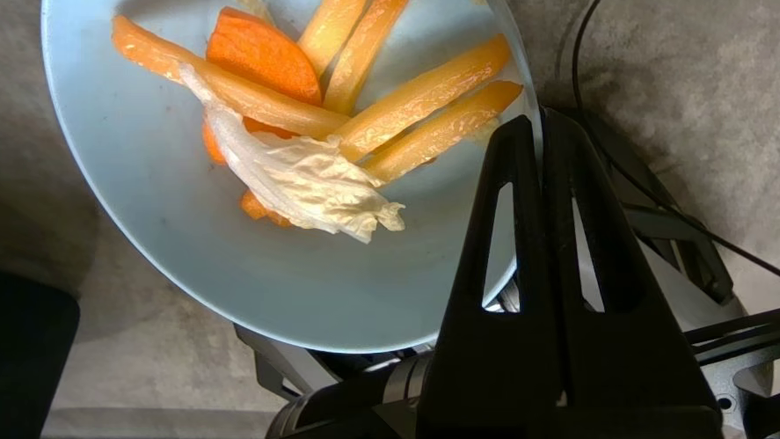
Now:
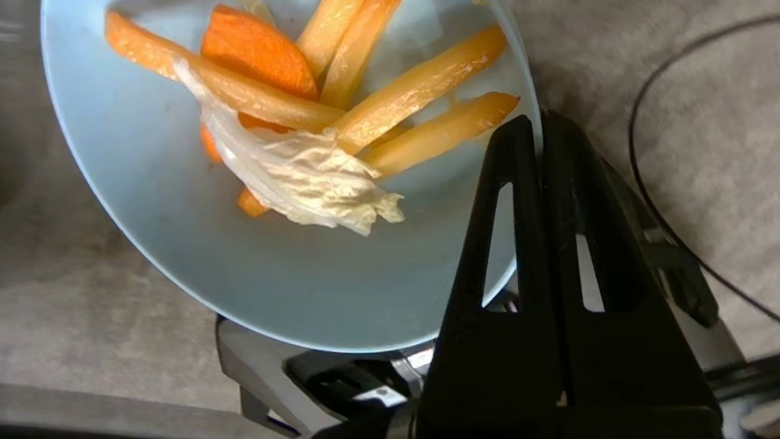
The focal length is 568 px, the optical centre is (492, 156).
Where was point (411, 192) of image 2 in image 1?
moved
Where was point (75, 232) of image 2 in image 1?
[149, 276]
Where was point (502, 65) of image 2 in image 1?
moved
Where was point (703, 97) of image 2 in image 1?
[643, 22]
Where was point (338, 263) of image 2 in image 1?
moved
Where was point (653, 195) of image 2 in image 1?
[643, 139]
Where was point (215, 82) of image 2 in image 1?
moved
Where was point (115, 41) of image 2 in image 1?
moved
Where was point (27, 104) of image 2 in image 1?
[66, 179]
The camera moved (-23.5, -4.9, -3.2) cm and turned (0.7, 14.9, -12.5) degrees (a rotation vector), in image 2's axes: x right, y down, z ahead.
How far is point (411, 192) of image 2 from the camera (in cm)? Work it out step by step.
Same point in image 1: it moved, so can't triangulate
Depth ≈ 16.2 cm
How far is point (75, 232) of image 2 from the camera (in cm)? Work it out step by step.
Same point in image 1: (149, 276)
Lens distortion: small
Without the rotation = (149, 276) rotated by (-0.7, -14.9, 12.5) degrees = (-123, 198)
Disparity in x = -123 - 75 = -198 px
Pixels from centre = -123 - 492 = -615 px
Depth = (focal length · move right - pixels from centre · move ahead) / disparity = (568 · (-23.5) - (-615) · (-3.2)) / (-198) = (-13348 - 1968) / (-198) = -15316 / (-198) = 77.4 cm
